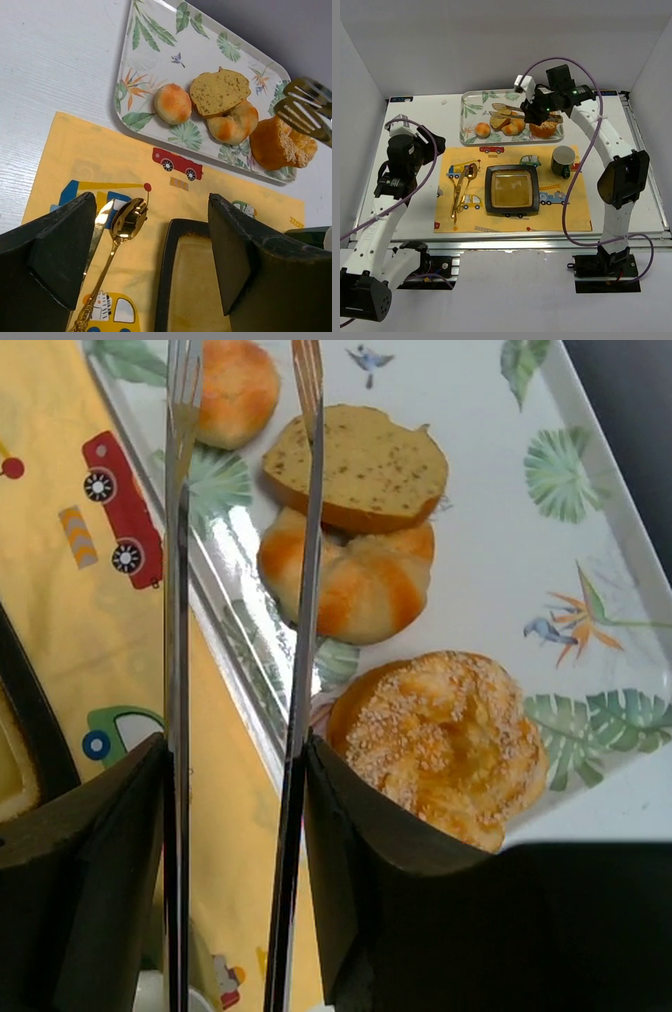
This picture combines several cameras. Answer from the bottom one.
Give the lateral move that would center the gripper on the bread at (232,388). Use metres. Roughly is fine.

0.01 meters left

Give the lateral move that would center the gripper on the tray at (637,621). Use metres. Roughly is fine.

0.29 meters right

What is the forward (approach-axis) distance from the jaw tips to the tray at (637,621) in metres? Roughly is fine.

approximately 0.22 meters

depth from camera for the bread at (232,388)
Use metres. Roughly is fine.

approximately 0.33 meters

